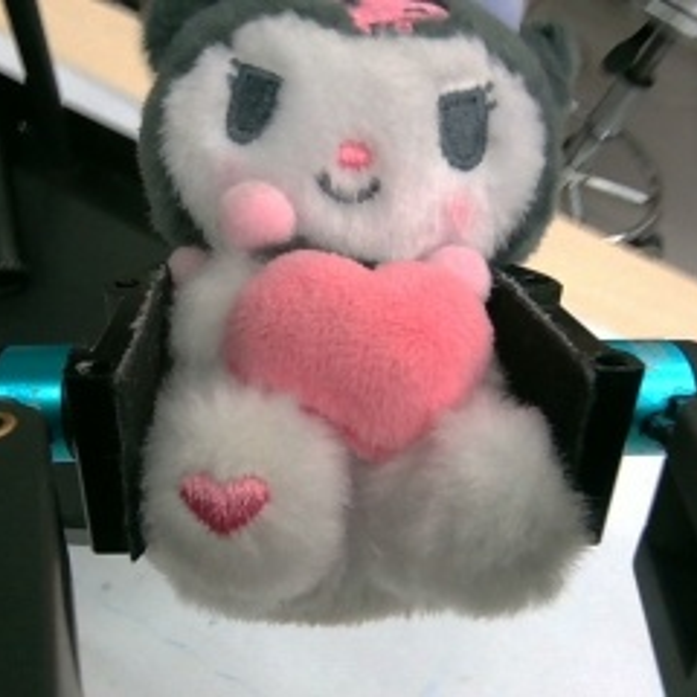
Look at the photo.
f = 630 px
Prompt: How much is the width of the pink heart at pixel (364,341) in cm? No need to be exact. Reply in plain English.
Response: roughly 3 centimeters

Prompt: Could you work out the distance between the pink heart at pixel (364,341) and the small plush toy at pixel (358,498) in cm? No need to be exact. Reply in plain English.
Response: Roughly 2 centimeters.

